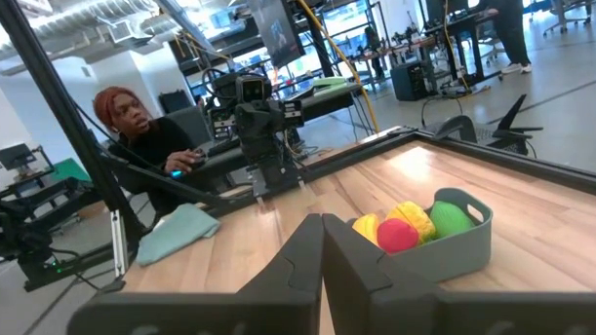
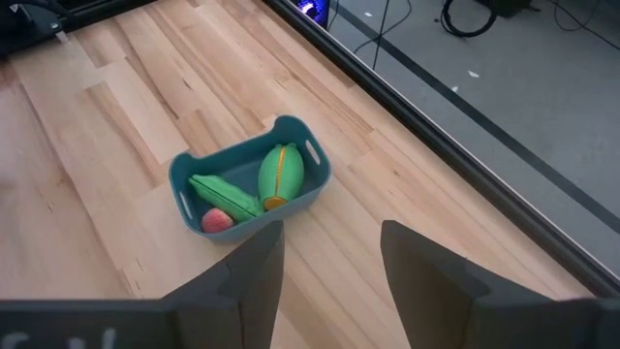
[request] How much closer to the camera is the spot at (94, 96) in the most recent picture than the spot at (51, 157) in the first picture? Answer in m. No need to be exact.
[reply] 3.9 m.
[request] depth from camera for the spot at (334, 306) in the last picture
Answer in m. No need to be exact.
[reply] Approx. 0.3 m.
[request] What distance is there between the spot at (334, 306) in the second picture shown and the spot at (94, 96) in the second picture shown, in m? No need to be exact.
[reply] Approx. 0.4 m.
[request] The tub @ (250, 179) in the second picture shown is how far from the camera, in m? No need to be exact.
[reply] Approx. 0.4 m.
